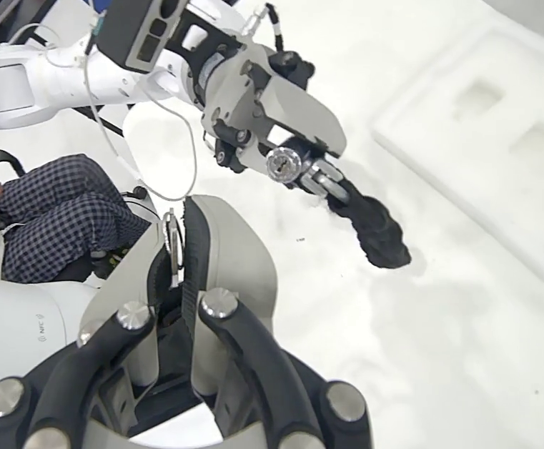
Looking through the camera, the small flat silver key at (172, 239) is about 11.7 cm away.
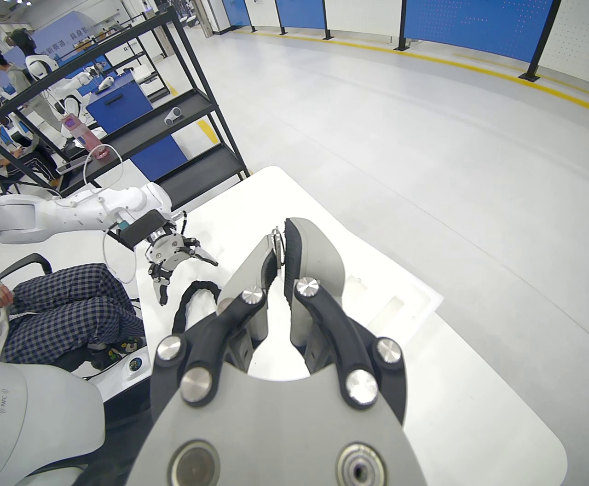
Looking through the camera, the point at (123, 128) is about 106.5 cm away.
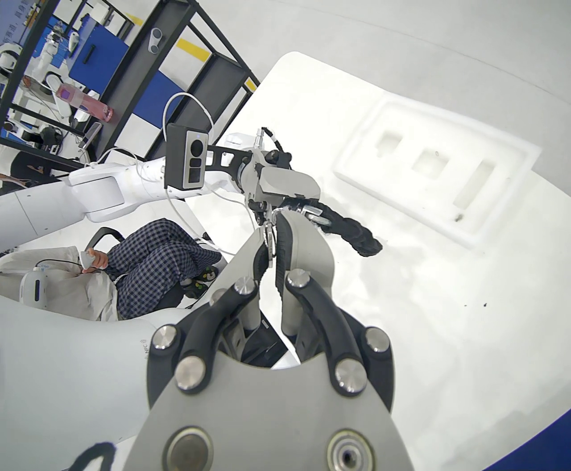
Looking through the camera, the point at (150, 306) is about 88.3 cm away.
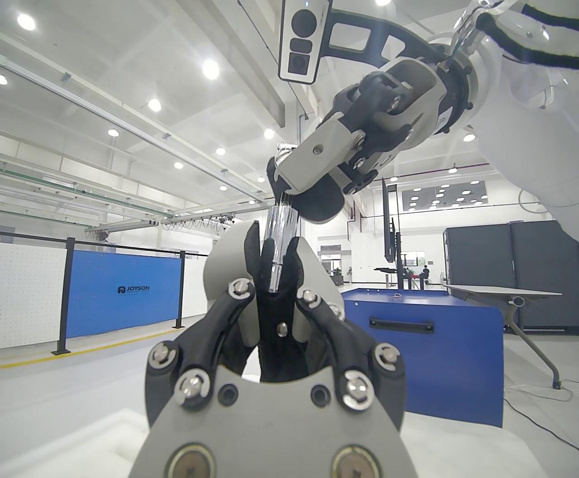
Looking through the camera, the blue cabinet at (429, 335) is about 47.1 cm away.
